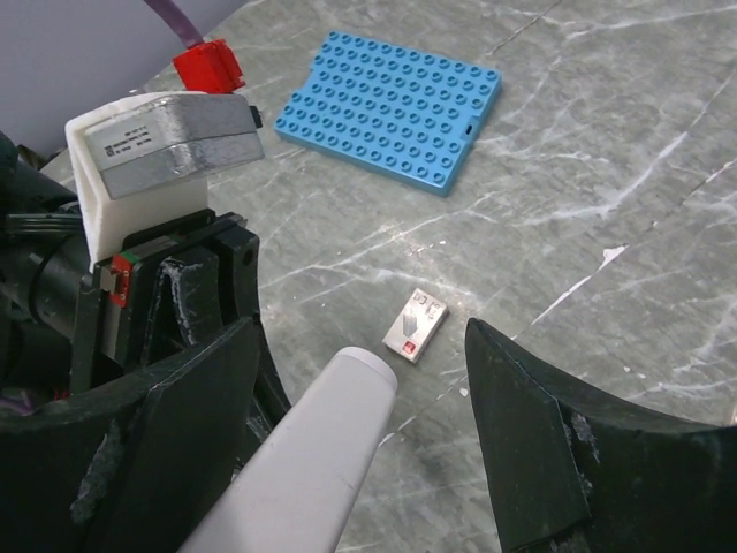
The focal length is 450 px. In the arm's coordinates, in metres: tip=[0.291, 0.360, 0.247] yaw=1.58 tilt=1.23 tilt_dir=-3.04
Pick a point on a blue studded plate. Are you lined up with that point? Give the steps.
Blue studded plate: at (400, 112)
Spot straight below the gripper: (444, 393)
Error right in the picture ~ -0.027 m
Error up in the picture ~ 0.254 m
Picture right, in the arm's axes = (cos(yaw), sin(yaw)) = (cos(1.58), sin(1.58)) = (-0.009, 1.000)
Picture up, in the arm's axes = (-sin(yaw), cos(yaw)) = (-1.000, -0.009)
Move = error right * picture right + error up * picture up = -0.027 * (-0.009, 1.000) + 0.254 * (-1.000, -0.009) = (-0.254, -0.029) m
New position = tip + move = (0.291, 0.360) + (-0.254, -0.029) = (0.037, 0.331) m
Length of the move = sqrt((-0.254)**2 + (-0.029)**2) = 0.256 m
Lined up (within 0.02 m)? 0.256 >= 0.02, so no
